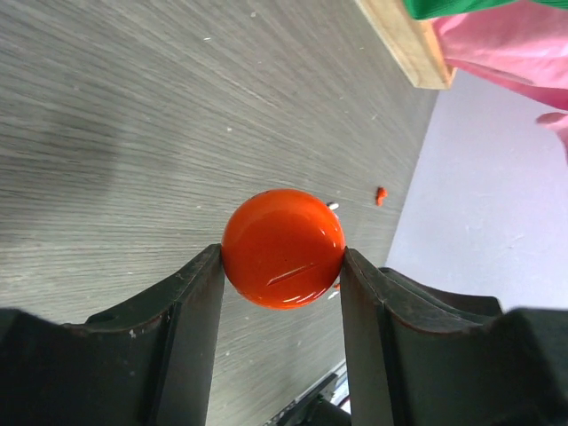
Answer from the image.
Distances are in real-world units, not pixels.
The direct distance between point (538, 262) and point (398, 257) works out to 254 mm.
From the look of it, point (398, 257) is 756 mm from the camera.
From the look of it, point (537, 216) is 652 mm from the camera.
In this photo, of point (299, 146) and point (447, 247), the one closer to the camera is point (299, 146).
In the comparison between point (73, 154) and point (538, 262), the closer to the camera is point (73, 154).
